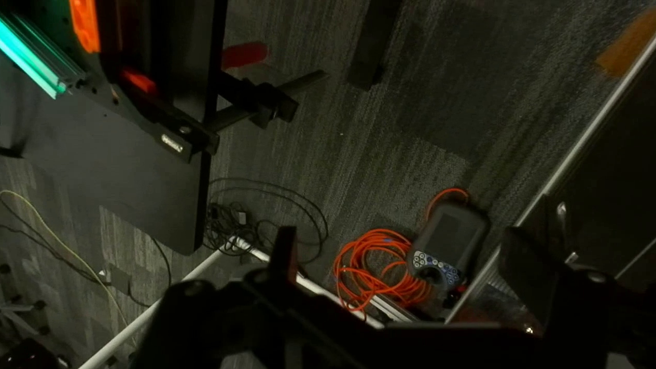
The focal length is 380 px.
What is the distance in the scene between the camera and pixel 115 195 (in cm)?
42.3

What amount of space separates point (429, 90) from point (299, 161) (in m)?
0.50

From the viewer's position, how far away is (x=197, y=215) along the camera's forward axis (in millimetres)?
372

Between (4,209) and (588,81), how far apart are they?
3.17m

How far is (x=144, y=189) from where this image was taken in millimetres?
390

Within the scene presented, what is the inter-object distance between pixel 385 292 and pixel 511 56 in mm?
810

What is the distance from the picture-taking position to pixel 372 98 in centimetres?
109.4

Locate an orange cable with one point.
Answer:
[378,267]

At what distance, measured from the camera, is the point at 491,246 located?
3.712 ft

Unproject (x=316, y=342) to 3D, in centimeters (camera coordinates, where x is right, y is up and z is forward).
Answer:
(-0.3, -3.5, 8.5)

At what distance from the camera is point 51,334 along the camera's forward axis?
3.19 m

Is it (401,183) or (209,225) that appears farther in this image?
(209,225)

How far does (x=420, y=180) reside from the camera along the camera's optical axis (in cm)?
114.1

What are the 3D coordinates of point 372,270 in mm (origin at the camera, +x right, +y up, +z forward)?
(158, -306, 1345)

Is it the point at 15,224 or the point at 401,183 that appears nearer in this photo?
the point at 401,183

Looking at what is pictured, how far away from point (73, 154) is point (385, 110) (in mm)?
824

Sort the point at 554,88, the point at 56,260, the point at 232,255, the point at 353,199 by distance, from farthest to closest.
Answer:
the point at 56,260 → the point at 232,255 → the point at 353,199 → the point at 554,88

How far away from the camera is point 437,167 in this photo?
110.0cm
